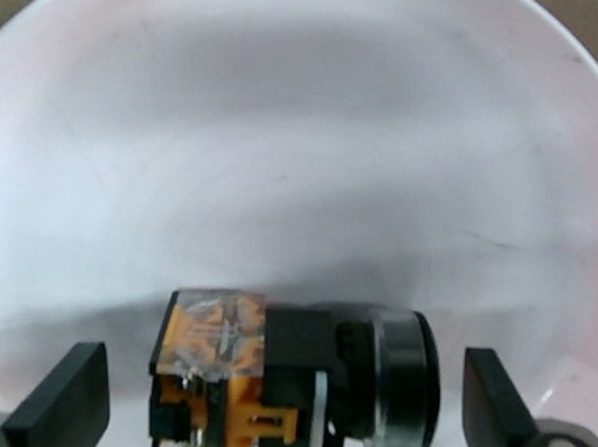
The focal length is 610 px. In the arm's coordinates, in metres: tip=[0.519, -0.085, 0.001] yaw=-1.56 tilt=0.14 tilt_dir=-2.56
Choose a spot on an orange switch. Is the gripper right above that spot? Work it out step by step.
Orange switch: pixel (280, 386)
Where the gripper would land: (291, 361)
Error right in the picture ≈ -0.003 m
Error up in the picture ≈ 0.012 m, ignoring height (the point only appears below the landing spot because of the viewpoint)
Picture right, in the arm's axes = (cos(yaw), sin(yaw)) = (cos(-1.56), sin(-1.56)) = (0.011, -1.000)
Picture up, in the arm's axes = (-sin(yaw), cos(yaw)) = (1.000, 0.011)
Move = error right * picture right + error up * picture up = -0.003 * (0.011, -1.000) + 0.012 * (1.000, 0.011) = (0.012, 0.003) m
Target = tip + move = (0.519, -0.085) + (0.012, 0.003) = (0.531, -0.082) m
Length of the move = sqrt(0.012^2 + 0.003^2) = 0.012 m
Lined up (within 0.02 m)? 0.012 < 0.02, so yes
